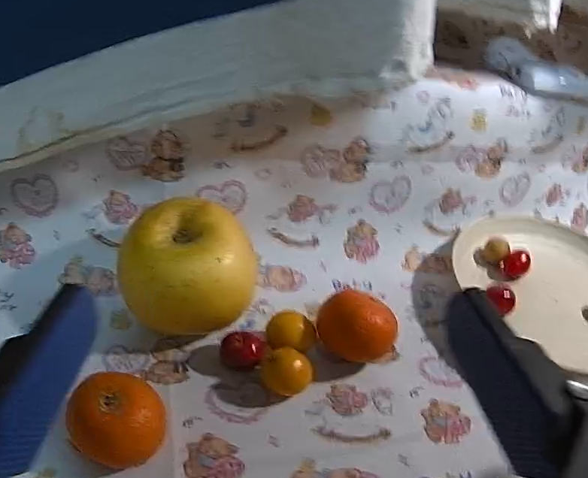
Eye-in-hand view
What distance is the yellow apple seen at (188, 264) from the camera at? Answer in millimetres.
Answer: It's about 243 mm away.
What distance is point (475, 117) from the camera at? Answer in millimetres.
Answer: It's about 329 mm away.
What distance is point (444, 110) from the camera at? Answer in millimetres.
Answer: It's about 319 mm away.
